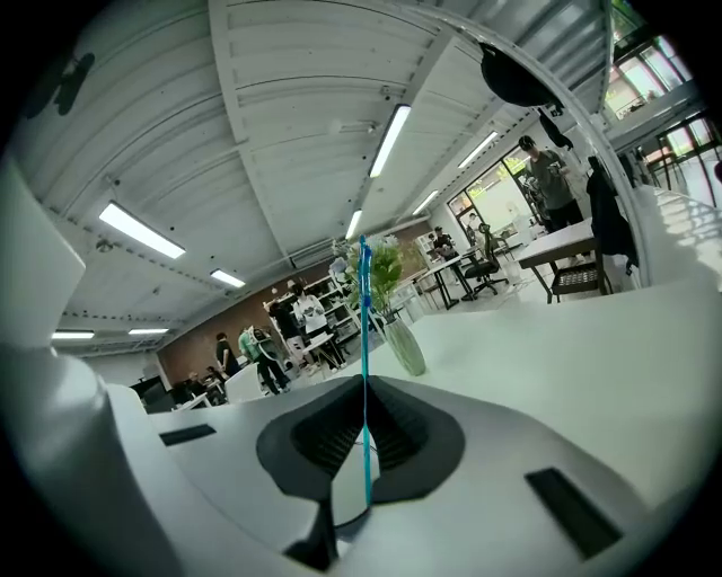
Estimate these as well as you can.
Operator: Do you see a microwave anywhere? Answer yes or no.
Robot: no
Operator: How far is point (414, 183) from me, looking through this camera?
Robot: 5.40m or so.
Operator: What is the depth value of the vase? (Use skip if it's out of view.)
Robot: Approximately 0.38m.
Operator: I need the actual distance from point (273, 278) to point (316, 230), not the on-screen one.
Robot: The distance is about 2.43m.
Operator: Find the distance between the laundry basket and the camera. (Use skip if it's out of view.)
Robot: skip
